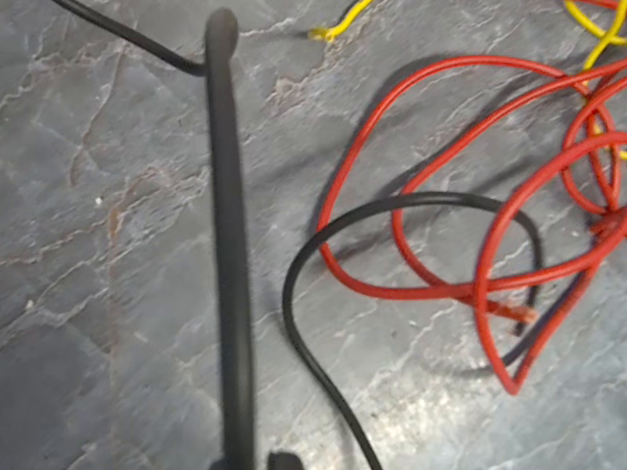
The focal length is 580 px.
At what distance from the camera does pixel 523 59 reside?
20.8 centimetres

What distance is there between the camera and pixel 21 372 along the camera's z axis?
0.534 feet

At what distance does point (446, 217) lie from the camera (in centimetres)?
20.7

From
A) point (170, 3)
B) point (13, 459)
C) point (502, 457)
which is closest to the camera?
point (13, 459)

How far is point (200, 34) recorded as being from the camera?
0.187 metres

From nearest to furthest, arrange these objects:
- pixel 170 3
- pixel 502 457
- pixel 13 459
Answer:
pixel 13 459 < pixel 170 3 < pixel 502 457

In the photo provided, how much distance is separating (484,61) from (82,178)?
0.466 ft

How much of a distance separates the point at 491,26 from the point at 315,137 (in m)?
0.081

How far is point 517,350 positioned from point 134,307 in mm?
127

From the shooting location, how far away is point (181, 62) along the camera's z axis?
0.588ft

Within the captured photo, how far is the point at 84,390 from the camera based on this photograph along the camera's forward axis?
0.550ft

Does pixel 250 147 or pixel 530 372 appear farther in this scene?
pixel 530 372

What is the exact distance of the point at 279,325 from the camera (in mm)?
186

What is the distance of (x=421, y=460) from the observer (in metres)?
0.196

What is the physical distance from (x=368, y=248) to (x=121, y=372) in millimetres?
86

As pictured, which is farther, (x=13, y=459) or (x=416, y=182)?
(x=416, y=182)

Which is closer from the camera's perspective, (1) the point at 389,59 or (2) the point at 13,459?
(2) the point at 13,459

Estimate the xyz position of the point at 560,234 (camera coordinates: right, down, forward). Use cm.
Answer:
(8.5, -0.2, 21.9)

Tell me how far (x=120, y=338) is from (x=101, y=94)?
7.1 cm

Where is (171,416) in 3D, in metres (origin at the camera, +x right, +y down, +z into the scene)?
(-0.043, 0.049, 0.174)

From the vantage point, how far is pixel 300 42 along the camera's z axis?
19.7 cm

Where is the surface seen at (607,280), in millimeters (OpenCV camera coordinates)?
(102, 13, 223)

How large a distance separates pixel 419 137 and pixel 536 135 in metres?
0.046
